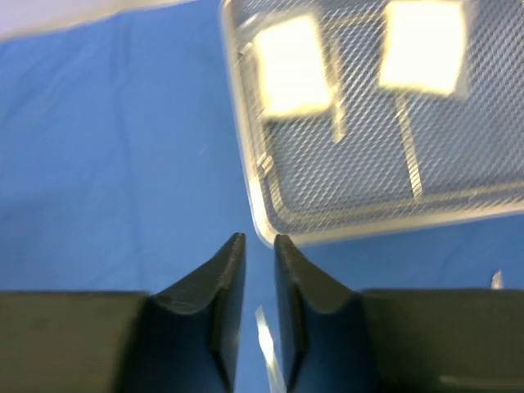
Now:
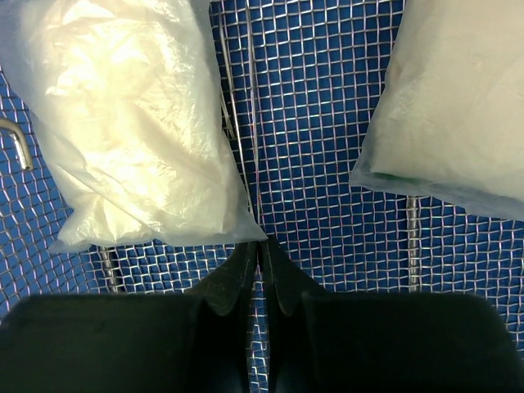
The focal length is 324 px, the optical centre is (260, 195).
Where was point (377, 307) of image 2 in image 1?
on the gripper
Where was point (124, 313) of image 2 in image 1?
on the gripper
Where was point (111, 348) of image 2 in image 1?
on the gripper
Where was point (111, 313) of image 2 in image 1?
on the gripper
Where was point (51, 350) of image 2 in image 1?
on the gripper
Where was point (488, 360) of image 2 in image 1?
on the gripper
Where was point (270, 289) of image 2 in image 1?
on the gripper
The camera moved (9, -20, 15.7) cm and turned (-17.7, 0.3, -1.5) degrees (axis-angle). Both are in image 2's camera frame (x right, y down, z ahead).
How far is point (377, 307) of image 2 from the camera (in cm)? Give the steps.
Same point in image 1: it moves with the camera, so can't triangulate
Depth ≈ 3.2 cm
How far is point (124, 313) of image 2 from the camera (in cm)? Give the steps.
Same point in image 1: it moves with the camera, so can't triangulate
Depth ≈ 3.2 cm
